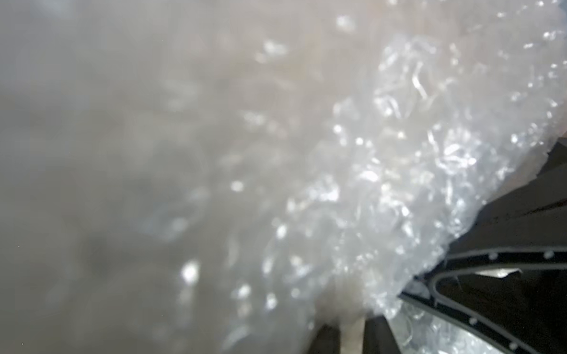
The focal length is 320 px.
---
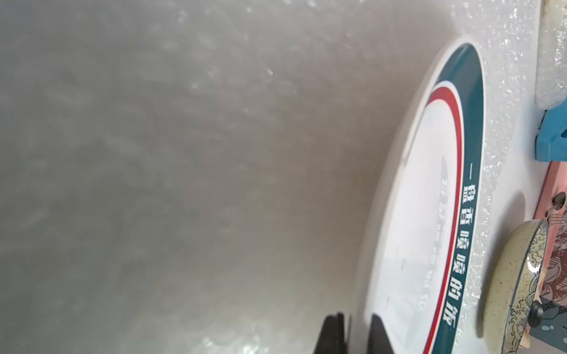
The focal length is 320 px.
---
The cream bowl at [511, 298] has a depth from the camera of 308 mm.
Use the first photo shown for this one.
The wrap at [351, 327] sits 86 mm from the camera.
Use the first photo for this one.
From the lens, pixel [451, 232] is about 95 mm away.
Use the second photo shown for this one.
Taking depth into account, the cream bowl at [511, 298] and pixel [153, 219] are 364 mm apart.
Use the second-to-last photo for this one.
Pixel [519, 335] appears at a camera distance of 100 mm.
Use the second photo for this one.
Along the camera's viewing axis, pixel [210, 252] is 105 mm out.
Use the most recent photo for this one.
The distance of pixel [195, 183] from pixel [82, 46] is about 38 mm.
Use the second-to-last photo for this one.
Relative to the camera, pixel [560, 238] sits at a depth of 83 mm.
